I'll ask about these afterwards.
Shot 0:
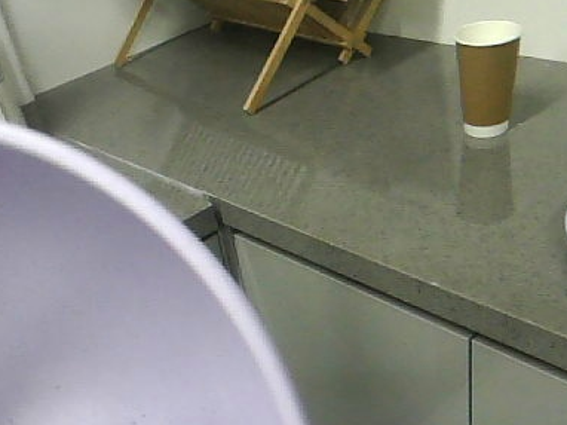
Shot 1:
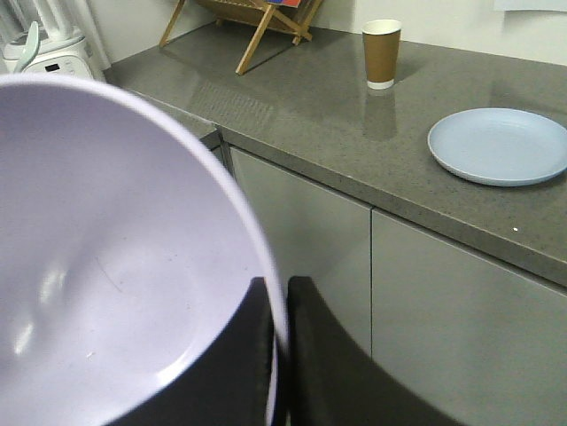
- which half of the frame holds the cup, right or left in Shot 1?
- Right
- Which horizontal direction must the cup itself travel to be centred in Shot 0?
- Left
